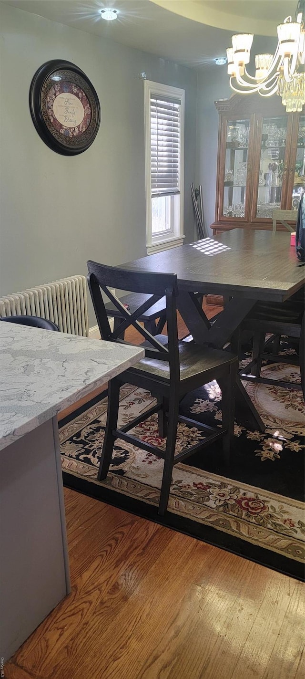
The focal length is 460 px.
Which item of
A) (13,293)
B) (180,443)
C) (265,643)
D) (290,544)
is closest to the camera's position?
(265,643)

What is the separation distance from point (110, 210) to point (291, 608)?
3.09m

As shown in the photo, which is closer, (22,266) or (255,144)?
(22,266)

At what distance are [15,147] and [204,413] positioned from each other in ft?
6.33

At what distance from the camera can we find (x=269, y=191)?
14.7ft

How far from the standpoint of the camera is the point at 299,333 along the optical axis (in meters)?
2.53

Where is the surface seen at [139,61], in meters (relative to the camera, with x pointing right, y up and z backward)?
(-0.10, 2.28, -3.80)

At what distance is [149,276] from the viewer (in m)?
1.61

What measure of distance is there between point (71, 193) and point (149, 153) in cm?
118

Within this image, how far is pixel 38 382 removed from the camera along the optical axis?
1101 millimetres

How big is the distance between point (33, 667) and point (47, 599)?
17cm

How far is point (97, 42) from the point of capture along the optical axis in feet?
10.8

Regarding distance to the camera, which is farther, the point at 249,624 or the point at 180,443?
the point at 180,443

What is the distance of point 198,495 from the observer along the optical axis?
1937 millimetres

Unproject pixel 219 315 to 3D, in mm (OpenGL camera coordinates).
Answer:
(331, 120, -2293)

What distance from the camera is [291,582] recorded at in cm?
153

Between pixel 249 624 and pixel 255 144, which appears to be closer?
pixel 249 624

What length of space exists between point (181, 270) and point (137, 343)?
1456mm

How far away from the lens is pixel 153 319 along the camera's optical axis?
252cm

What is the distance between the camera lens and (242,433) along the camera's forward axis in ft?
7.88

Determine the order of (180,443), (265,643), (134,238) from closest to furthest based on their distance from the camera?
(265,643)
(180,443)
(134,238)

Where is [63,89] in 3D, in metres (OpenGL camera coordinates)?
(-0.58, 1.63, -3.02)

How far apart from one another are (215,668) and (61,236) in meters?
2.70
